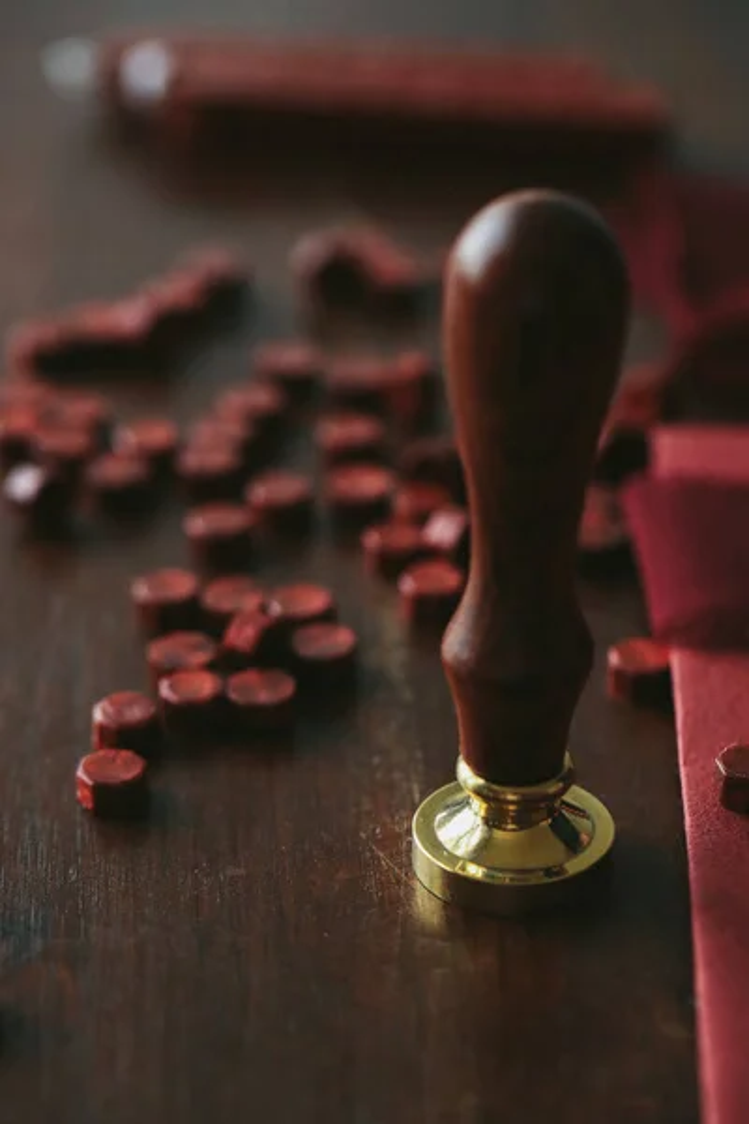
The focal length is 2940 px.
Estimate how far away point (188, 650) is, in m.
0.43
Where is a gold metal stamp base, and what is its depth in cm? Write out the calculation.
Position in the image: (508, 842)
Endpoints: (414, 849), (613, 834)
Apparent size = sqrt((613 - 414)**2 + (849 - 834)**2) = 200 px
Actual size ~ 2.5 cm
Distance = focal length * actual size / apparent size = 2940 * 2.5 / 200 = 36.8 cm
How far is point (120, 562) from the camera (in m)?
0.48
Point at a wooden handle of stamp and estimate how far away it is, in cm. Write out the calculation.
Position in the image: (527, 467)
Endpoints: (510, 782), (543, 192)
Apparent size = sqrt((543 - 510)**2 + (782 - 192)**2) = 591 px
Actual size ~ 6.9 cm
Distance = focal length * actual size / apparent size = 2940 * 6.9 / 591 = 34.3 cm
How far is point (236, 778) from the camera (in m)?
0.40
